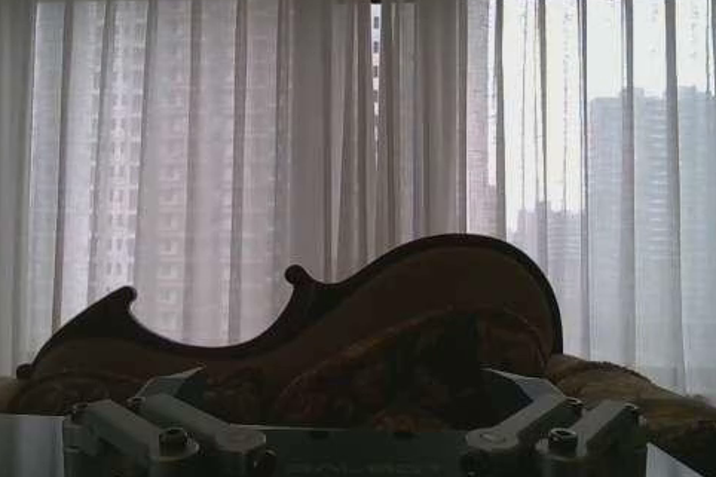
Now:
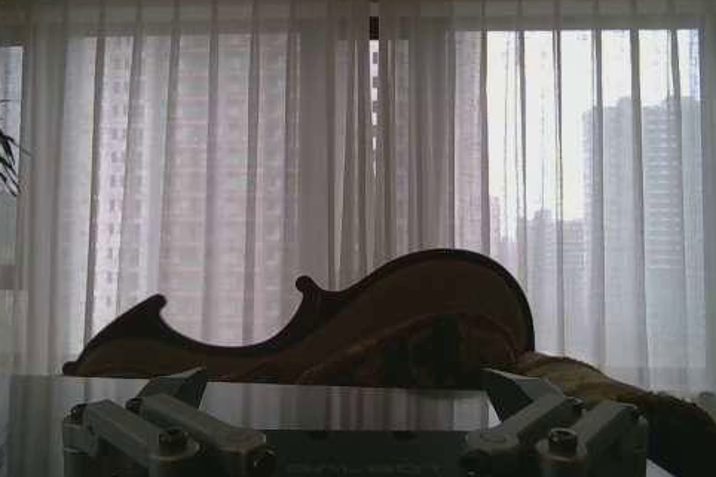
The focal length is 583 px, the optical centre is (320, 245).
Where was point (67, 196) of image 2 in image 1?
[33, 178]
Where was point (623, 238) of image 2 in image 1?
[655, 224]
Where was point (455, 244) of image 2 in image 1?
[467, 230]
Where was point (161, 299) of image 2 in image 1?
[129, 293]
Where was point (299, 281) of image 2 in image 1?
[289, 272]
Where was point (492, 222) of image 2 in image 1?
[508, 205]
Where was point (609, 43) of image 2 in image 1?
[641, 5]
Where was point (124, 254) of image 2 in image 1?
[97, 242]
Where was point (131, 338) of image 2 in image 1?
[94, 338]
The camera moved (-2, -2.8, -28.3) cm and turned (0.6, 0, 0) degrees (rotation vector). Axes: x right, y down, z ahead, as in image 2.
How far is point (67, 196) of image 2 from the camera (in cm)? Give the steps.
In image 1: (33, 178)
Lens distortion: small
Corrected for the turn = (33, 178) rotated by (-0.6, 0, 0) degrees = (33, 184)
Shift in x = 33 - 67 = -34 px
Pixels from centre = 33 - 320 = -287 px
Depth = (focal length * move right - pixels from centre * move ahead) / shift = (583 * (-2) - (-287) * (-28.3)) / (-34) = (-1166 - 8122.1) / (-34) = -9288.1 / (-34) = 273.2 cm
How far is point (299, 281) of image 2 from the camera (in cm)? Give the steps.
In image 1: (289, 272)
Lens distortion: small
Corrected for the turn = (289, 272) rotated by (-0.6, 0, 0) degrees = (289, 278)
Shift in x = 289 - 299 = -10 px
Pixels from centre = 289 - 320 = -31 px
Depth = (focal length * move right - pixels from centre * move ahead) / shift = (583 * (-2) - (-31) * (-28.3)) / (-10) = (-1166 - 877.3) / (-10) = -2043.3 / (-10) = 204.3 cm
